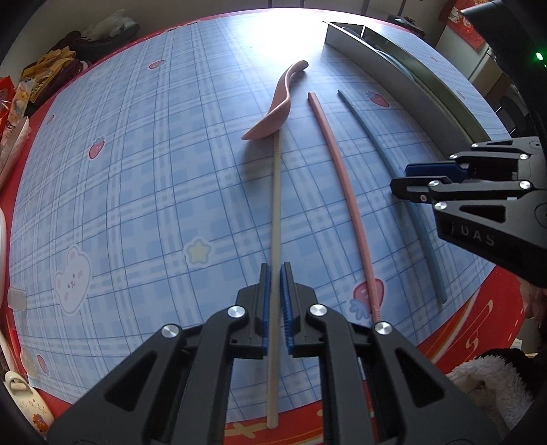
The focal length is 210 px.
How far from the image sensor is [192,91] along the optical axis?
18.7cm

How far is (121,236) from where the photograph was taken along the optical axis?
134 millimetres

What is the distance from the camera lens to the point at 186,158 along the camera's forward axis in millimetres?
157

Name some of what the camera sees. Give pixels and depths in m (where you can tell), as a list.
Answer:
- pink spoon (273, 116): 0.145 m
- blue chopstick (376, 136): 0.172 m
- beige chopstick (277, 205): 0.146 m
- fleecy white sleeve (479, 383)
- pink chopstick (342, 178): 0.153 m

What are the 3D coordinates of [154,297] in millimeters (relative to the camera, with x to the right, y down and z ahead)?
(-82, 53, 121)

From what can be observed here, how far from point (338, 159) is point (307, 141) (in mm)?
30

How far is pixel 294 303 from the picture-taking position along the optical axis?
8.5 cm

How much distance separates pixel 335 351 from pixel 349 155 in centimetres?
15.1

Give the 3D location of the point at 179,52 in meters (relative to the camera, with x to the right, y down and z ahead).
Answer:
(-0.145, -0.261, 0.225)

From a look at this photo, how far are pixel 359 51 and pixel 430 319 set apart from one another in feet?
1.03

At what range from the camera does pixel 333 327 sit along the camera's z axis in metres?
0.07

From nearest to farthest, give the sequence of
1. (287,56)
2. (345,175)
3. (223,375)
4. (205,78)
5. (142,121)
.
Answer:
(223,375) < (345,175) < (142,121) < (205,78) < (287,56)

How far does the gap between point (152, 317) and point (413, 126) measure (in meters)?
0.31

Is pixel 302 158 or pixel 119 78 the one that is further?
pixel 119 78

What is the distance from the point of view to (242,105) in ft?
0.59

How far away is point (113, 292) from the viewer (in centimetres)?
12.0

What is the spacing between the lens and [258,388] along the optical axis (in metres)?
0.10

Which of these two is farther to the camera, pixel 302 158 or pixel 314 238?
pixel 302 158
